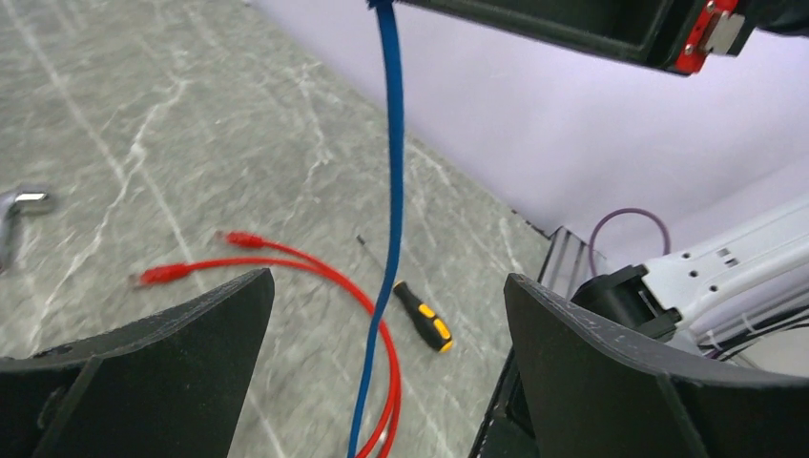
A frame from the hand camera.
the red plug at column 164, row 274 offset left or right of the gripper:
190mm left
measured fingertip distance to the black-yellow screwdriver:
269mm
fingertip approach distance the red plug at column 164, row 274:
101mm
